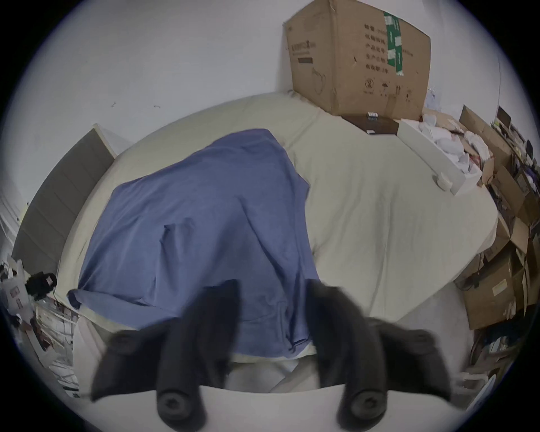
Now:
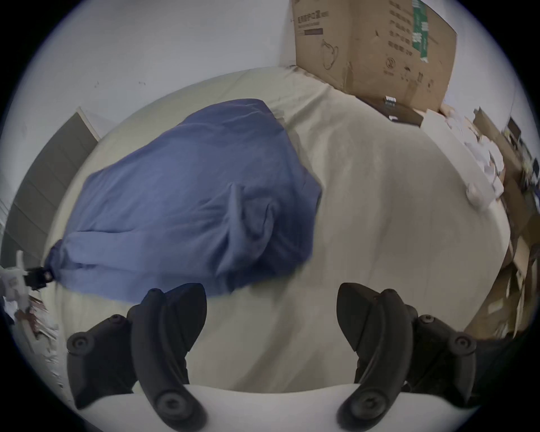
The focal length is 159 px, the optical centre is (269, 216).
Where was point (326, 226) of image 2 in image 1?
[314, 206]
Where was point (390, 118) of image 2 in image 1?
[368, 132]
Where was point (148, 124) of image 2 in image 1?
[172, 146]
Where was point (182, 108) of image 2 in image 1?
[203, 134]
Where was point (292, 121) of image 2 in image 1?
[291, 144]
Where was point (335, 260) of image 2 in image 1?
[320, 224]
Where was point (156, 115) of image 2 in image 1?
[178, 138]
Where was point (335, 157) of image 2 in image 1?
[320, 167]
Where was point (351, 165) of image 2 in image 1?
[331, 171]
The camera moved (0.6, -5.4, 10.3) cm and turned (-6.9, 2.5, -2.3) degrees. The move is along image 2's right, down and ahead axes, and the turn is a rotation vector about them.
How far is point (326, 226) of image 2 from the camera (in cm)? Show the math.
Match in image 1: (314, 206)
Lens distortion: small
With the camera's turn undone = (314, 206) rotated by (6.9, -2.5, 2.3) degrees = (308, 188)
Parallax in y = 188 - 226 = -38 px
Pixels from centre = 188 - 216 = -28 px
Depth = (focal length * move down - pixels from centre * move ahead) / parallax = (159 * (-5.4) - (-28) * 10.3) / (-38) = (-858.6 - (-288.4)) / (-38) = -570.2 / (-38) = 15.0 cm
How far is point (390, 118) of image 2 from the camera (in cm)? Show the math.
Match in image 1: (368, 132)
Lens distortion: too large to triangulate
Depth ~ 26.0 cm
